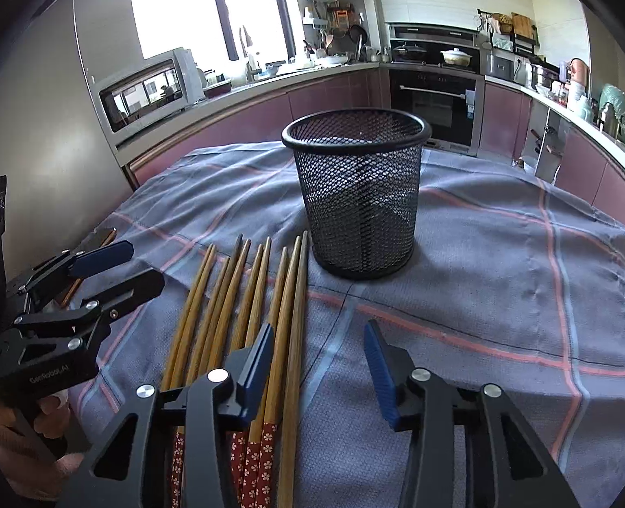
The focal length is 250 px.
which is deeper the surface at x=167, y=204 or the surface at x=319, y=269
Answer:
The surface at x=167, y=204.
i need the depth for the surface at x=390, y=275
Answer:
Roughly 17.0 centimetres.
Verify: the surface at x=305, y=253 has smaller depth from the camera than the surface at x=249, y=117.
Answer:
Yes.
